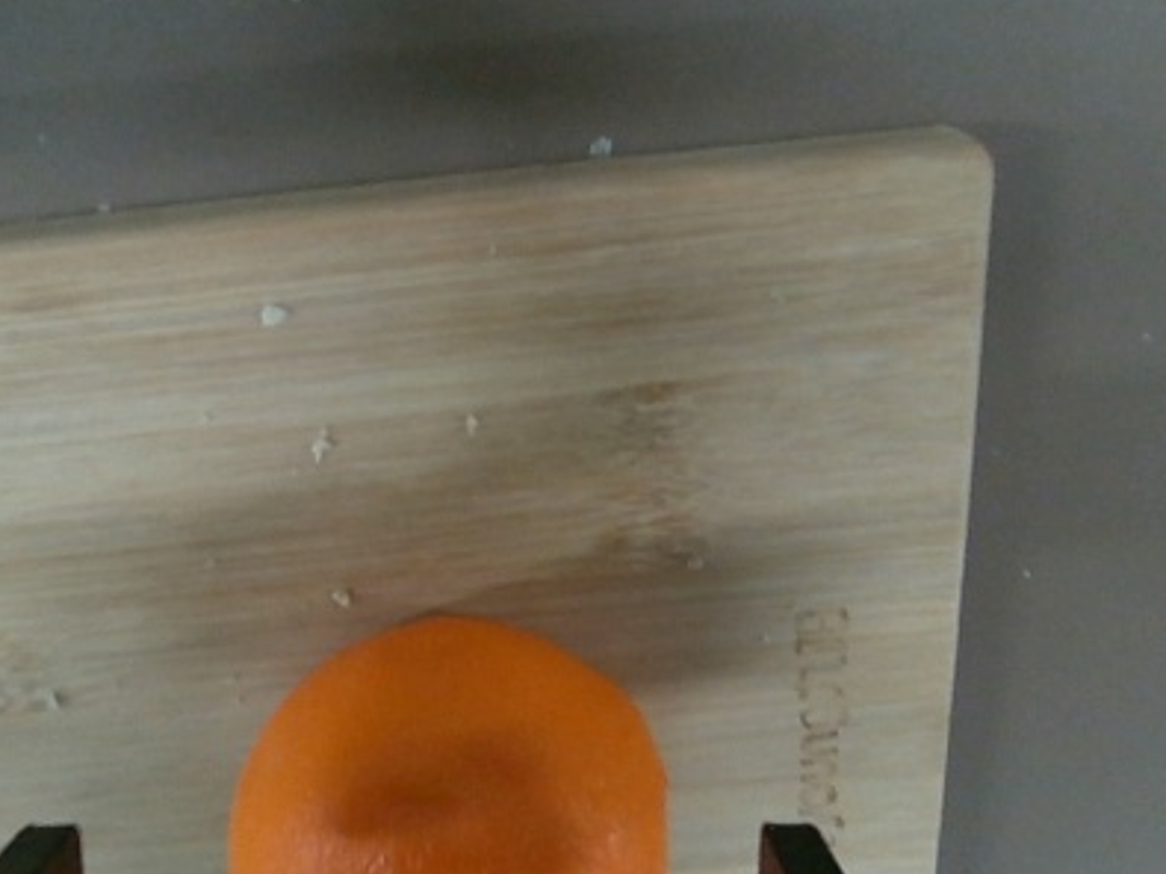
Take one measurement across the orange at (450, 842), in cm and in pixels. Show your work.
True size ≈ 7.2 cm
Opposite edges: (228, 842), (668, 842)
Apparent size = 668 − 228 = 440 px
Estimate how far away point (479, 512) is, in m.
0.20
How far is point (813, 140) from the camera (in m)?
0.19
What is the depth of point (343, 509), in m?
0.20
